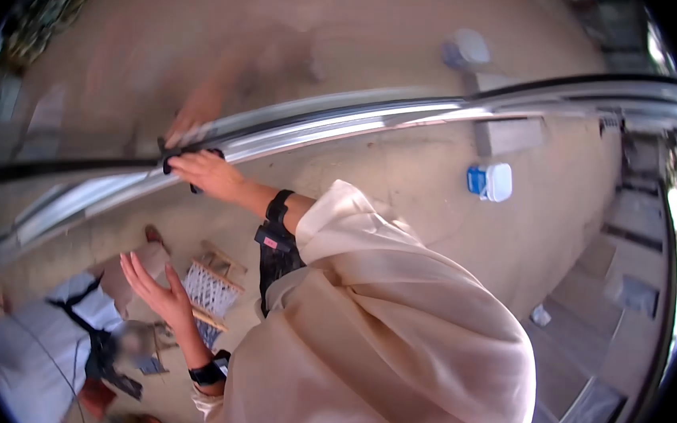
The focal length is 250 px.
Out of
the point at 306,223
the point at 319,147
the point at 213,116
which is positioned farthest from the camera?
the point at 319,147

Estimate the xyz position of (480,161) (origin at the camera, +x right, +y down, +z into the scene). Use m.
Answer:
(1.045, -0.365, 1.562)

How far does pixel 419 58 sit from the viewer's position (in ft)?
4.183

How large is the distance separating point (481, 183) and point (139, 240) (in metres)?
2.217

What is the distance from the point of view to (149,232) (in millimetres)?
1057

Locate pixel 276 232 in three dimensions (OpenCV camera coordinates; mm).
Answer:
(-103, 34, 399)

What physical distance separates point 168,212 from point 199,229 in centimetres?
19.4

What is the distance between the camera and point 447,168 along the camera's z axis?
1.529m

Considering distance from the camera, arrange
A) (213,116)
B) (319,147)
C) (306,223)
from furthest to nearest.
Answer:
1. (319,147)
2. (213,116)
3. (306,223)

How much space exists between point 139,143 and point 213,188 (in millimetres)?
1019

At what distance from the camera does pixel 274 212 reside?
38.2 centimetres

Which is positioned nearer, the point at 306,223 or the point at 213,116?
the point at 306,223

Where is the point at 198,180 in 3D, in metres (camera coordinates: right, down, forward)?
(-0.248, -0.055, 0.384)

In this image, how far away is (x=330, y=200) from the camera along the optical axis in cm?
33.3

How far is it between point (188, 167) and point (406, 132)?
4.206 ft

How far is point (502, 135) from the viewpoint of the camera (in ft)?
4.869

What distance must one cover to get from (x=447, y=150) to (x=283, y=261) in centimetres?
133.2

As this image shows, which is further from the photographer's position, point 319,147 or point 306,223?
point 319,147

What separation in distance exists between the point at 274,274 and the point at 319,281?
325mm

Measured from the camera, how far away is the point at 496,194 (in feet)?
4.641

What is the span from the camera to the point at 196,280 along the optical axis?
3.232 ft

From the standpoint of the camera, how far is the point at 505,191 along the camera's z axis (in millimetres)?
1449
